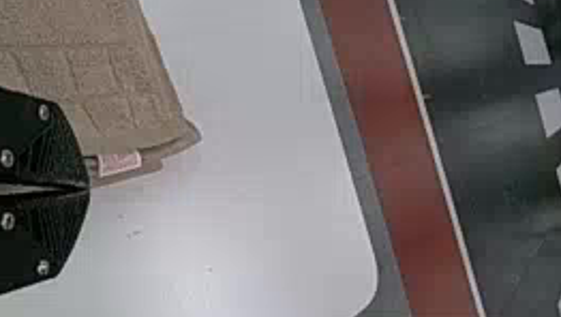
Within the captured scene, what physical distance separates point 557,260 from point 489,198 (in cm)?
192.4

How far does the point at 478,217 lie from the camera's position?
10.993 feet

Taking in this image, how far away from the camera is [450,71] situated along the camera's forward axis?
363.4 cm

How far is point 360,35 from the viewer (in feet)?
8.443

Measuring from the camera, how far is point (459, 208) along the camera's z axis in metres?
3.094

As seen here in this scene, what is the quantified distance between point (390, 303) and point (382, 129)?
2.934 feet

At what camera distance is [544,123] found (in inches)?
238.09

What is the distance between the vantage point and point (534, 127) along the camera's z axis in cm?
548.2

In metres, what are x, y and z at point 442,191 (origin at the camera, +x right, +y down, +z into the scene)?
(0.988, 0.209, 2.935)

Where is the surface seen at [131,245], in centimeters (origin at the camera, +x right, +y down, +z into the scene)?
(-9.2, 5.3, 27.7)

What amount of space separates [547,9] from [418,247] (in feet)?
25.187

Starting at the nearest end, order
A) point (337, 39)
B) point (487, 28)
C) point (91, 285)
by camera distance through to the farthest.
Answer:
point (91, 285) < point (337, 39) < point (487, 28)

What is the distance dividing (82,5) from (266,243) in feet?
0.707

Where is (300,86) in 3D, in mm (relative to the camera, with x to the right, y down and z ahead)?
(19, -69, 461)

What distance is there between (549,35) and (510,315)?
19.997 feet

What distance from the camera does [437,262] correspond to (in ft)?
8.690

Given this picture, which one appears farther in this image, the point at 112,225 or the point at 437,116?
the point at 437,116

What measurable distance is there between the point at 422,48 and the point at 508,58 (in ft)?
8.159

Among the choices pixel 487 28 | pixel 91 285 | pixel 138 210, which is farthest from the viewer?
pixel 487 28

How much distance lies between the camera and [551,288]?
4.416m

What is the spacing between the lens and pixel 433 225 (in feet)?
8.926

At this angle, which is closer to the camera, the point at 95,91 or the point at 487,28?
the point at 95,91

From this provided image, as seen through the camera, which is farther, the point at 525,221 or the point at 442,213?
the point at 525,221
